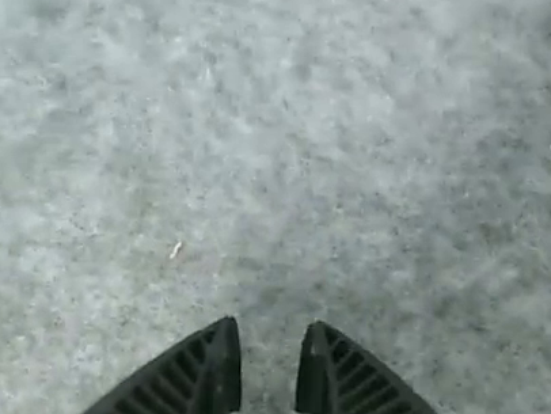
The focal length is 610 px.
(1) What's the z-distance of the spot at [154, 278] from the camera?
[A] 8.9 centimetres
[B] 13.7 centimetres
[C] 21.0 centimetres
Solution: B
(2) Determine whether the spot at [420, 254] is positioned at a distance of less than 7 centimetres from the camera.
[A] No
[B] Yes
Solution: A
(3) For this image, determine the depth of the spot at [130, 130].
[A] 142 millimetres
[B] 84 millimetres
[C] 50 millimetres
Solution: A
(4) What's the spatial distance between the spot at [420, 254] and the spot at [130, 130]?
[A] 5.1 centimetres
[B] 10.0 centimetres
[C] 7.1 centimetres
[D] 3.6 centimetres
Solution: C
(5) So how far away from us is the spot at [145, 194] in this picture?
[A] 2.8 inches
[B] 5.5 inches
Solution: B
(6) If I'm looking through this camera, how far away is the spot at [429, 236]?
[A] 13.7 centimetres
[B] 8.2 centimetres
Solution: A
